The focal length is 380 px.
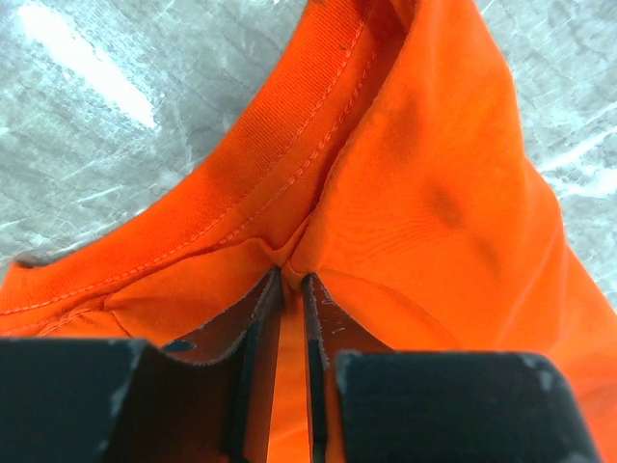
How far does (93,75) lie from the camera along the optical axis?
11.6 cm

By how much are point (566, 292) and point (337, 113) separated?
15.5 centimetres

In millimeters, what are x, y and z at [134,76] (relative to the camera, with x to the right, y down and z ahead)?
(-55, -50, 118)

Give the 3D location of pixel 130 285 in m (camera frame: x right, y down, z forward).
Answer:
(-0.067, 0.019, 0.142)

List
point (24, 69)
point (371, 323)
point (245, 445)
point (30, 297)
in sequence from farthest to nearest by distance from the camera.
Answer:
1. point (371, 323)
2. point (30, 297)
3. point (24, 69)
4. point (245, 445)

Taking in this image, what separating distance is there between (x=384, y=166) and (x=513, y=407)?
4.59 inches

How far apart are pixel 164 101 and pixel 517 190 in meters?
0.136

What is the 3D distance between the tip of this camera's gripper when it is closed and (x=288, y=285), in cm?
0.4

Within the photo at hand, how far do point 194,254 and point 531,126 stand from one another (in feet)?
0.482

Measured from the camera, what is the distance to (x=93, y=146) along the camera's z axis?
0.125 m

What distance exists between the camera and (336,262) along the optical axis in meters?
0.155

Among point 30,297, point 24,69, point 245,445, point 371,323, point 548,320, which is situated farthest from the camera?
point 548,320

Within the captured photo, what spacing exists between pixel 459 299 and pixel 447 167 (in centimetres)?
6.5

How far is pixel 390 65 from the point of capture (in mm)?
128

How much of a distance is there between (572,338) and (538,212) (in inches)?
4.01

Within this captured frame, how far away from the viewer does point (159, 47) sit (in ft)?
0.380

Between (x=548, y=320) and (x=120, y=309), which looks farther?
(x=548, y=320)

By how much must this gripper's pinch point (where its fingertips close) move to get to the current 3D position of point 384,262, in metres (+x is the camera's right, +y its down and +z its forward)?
(0.038, -0.006, 0.010)

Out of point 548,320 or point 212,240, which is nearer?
point 212,240

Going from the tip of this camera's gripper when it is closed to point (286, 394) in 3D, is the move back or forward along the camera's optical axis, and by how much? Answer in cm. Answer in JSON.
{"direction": "forward", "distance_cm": 3.2}

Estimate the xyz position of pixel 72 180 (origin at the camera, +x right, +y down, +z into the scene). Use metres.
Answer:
(-0.081, -0.018, 0.129)

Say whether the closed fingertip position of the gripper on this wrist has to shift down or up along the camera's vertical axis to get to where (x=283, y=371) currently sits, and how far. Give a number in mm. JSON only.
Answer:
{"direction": "down", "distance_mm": 46}

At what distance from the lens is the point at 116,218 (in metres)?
0.138

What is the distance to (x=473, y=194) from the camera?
5.85 inches

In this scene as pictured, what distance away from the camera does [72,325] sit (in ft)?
0.471

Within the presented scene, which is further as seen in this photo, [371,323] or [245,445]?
[371,323]

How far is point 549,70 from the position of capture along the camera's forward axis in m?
0.146
